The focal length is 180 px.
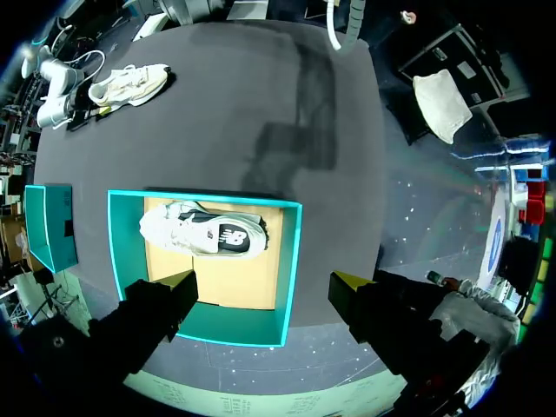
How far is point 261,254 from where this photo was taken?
1.385 feet

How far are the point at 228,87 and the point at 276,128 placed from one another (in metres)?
0.175

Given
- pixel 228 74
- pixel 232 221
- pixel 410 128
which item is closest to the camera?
pixel 232 221

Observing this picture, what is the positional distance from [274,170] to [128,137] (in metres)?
0.435

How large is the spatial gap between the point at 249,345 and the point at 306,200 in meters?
0.347

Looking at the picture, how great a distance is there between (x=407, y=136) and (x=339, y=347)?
6.512 feet

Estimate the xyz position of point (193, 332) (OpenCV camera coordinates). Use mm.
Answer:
(-167, 265, 299)

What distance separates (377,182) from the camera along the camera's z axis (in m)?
0.440

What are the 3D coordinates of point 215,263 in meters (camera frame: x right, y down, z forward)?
(-0.134, 0.134, 0.414)

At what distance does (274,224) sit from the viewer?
42.0 centimetres

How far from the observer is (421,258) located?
1.271m

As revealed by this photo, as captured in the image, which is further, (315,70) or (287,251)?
(315,70)

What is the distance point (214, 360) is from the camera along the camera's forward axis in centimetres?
118.0

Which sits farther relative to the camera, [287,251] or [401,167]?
[401,167]

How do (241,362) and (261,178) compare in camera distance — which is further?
(241,362)

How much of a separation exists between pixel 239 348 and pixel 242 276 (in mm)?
1280

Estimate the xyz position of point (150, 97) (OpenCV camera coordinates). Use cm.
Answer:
(-34.0, -30.9, 36.3)

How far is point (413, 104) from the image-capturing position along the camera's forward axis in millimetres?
1105

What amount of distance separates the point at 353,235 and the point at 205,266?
0.381 metres

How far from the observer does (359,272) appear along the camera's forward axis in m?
0.452

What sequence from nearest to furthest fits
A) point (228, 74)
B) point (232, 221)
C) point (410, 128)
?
point (232, 221), point (228, 74), point (410, 128)

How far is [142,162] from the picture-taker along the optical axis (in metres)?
0.388

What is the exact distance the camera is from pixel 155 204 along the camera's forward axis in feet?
1.280
